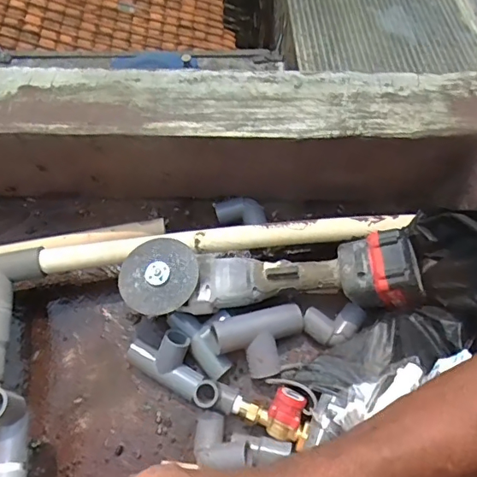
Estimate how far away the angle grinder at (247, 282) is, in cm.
62.6
